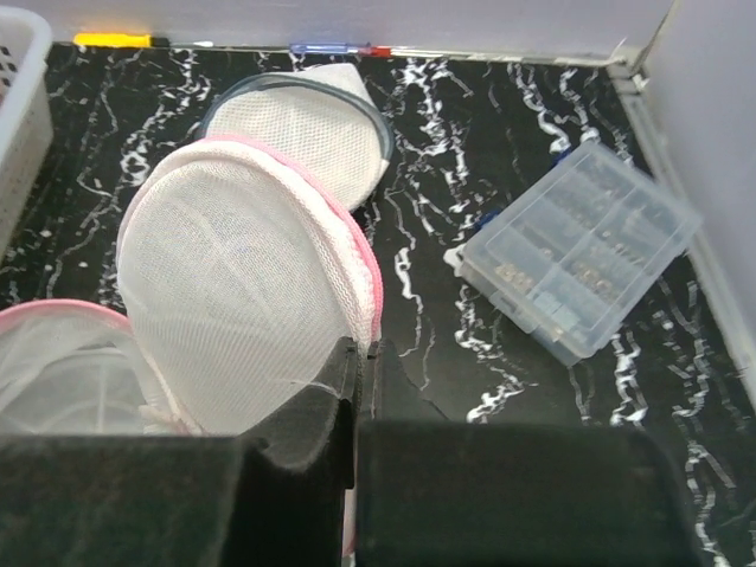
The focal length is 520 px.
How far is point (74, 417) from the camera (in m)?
0.26
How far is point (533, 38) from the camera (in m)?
0.64
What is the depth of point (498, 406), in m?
0.41
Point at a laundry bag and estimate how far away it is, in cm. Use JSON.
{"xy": [305, 111], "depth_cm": 47.2}
